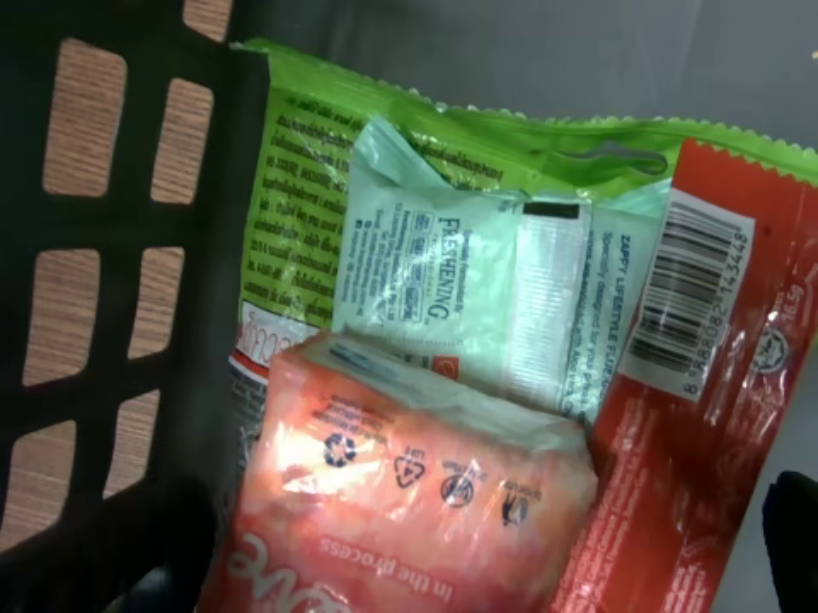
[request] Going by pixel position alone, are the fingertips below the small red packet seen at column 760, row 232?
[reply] Yes.
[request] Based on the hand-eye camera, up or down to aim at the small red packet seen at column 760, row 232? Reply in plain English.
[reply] In this camera frame, the fingers aim at the small red packet seen at column 760, row 232 once they move up.
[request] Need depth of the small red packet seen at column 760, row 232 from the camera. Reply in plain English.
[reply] Along the camera's viewing axis, the small red packet seen at column 760, row 232 is 10.2cm out.
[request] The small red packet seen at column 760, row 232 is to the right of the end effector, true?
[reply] Yes
